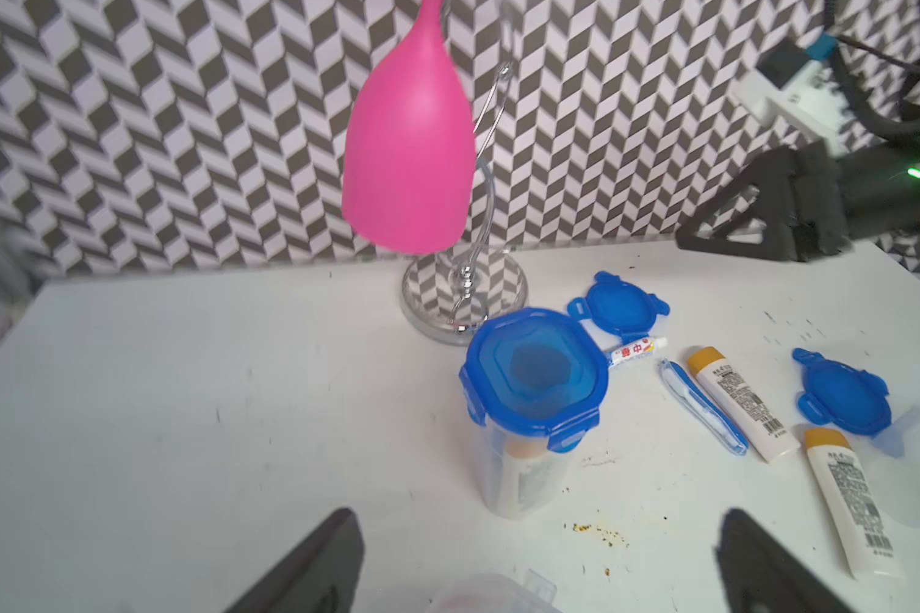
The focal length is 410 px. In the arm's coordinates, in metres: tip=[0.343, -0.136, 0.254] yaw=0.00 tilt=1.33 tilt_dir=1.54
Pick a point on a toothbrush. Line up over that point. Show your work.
Toothbrush: at (676, 379)
Where the gripper would land: below the picture
Gap right in the picture: about 0.189 m
Gap up in the picture: about 0.222 m
Picture right, in the arm's axes = (cos(yaw), sin(yaw)) = (cos(0.00), sin(0.00)) = (1.000, 0.000)
Picture up, in the arm's axes = (-sin(yaw), cos(yaw)) = (0.000, 1.000)
Move = gap right * picture right + gap up * picture up = 0.189 * (1.000, 0.000) + 0.222 * (0.000, 1.000) = (0.189, 0.222) m
New position = tip + move = (0.343, -0.136) + (0.189, 0.222) = (0.532, 0.086) m
Distance to move = sqrt(0.189^2 + 0.222^2) = 0.292 m
Already lined up (within 0.02 m)? 0.292 >= 0.02, so no
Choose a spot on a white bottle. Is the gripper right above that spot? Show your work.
White bottle: at (713, 372)
Where the gripper would land: below the picture
Gap right in the picture: about 0.225 m
Gap up in the picture: about 0.226 m
Picture right, in the arm's axes = (cos(yaw), sin(yaw)) = (cos(0.00), sin(0.00)) = (1.000, 0.000)
Picture up, in the arm's axes = (-sin(yaw), cos(yaw)) = (0.000, 1.000)
Move = gap right * picture right + gap up * picture up = 0.225 * (1.000, 0.000) + 0.226 * (0.000, 1.000) = (0.225, 0.226) m
New position = tip + move = (0.343, -0.136) + (0.225, 0.226) = (0.568, 0.090) m
Distance to move = sqrt(0.225^2 + 0.226^2) = 0.319 m
Lined up (within 0.02 m)? 0.319 >= 0.02, so no
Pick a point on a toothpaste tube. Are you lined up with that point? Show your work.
Toothpaste tube: at (644, 346)
Where the gripper would land: below the picture
Gap right in the picture: about 0.163 m
Gap up in the picture: about 0.259 m
Picture right, in the arm's axes = (cos(yaw), sin(yaw)) = (cos(0.00), sin(0.00)) = (1.000, 0.000)
Picture up, in the arm's axes = (-sin(yaw), cos(yaw)) = (0.000, 1.000)
Move = gap right * picture right + gap up * picture up = 0.163 * (1.000, 0.000) + 0.259 * (0.000, 1.000) = (0.163, 0.259) m
New position = tip + move = (0.343, -0.136) + (0.163, 0.259) = (0.506, 0.123) m
Distance to move = sqrt(0.163^2 + 0.259^2) = 0.306 m
Lined up (within 0.02 m)? 0.306 >= 0.02, so no
